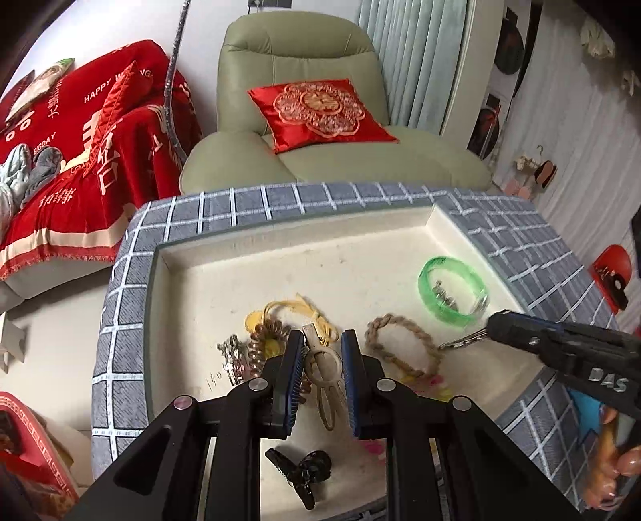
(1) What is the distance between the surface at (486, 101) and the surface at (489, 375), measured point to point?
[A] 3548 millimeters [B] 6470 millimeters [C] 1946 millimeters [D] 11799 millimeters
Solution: [C] 1946 millimeters
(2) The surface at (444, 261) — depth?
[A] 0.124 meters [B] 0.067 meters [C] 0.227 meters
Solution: [C] 0.227 meters
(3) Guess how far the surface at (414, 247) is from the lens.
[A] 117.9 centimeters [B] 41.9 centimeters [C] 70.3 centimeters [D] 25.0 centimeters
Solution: [D] 25.0 centimeters
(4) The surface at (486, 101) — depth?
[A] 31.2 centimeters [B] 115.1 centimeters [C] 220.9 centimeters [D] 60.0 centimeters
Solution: [B] 115.1 centimeters
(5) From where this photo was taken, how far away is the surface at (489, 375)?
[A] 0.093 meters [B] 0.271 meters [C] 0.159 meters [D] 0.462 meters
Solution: [C] 0.159 meters
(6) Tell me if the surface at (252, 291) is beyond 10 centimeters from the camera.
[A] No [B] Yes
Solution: [B] Yes
